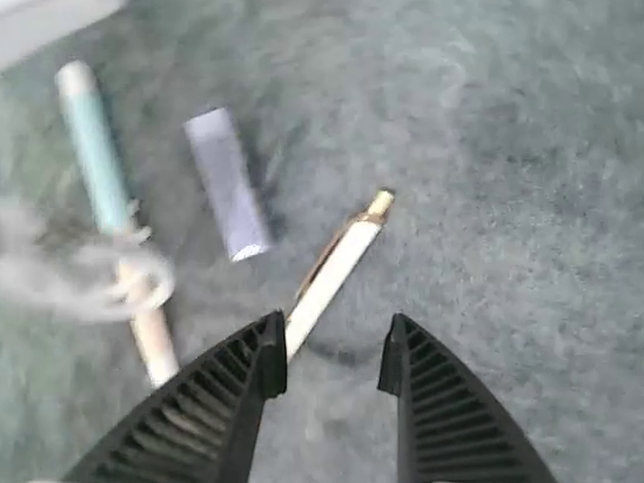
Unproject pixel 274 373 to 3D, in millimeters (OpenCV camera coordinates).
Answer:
(-11, 30, 121)

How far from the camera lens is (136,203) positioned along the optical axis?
0.764 feet

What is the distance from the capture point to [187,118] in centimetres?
22.7

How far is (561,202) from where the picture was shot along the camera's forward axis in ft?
0.692

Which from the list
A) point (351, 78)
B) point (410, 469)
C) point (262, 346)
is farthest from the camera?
point (351, 78)

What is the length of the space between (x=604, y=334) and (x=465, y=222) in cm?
7.1

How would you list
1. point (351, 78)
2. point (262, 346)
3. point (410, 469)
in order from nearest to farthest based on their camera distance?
1. point (410, 469)
2. point (262, 346)
3. point (351, 78)

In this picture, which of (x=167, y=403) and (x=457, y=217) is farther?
(x=457, y=217)

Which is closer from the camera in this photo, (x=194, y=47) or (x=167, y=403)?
(x=167, y=403)

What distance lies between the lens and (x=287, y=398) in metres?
0.231

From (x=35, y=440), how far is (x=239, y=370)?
0.190 meters

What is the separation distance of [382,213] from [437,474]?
0.473ft

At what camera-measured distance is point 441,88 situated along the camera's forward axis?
0.213m

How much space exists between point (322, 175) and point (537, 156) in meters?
0.087

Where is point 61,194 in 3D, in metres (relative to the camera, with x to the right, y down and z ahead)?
(-0.114, -0.021, 0.236)

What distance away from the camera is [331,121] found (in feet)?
0.718

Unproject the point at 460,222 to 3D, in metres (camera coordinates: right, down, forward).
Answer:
(0.057, -0.008, 0.217)

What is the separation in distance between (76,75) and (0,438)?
6.70 inches

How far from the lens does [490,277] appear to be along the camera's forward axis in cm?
21.7

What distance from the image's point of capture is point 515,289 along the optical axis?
216 millimetres

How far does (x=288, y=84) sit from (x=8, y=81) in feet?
0.403

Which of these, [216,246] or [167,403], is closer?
[167,403]

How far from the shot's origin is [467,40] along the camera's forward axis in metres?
0.210
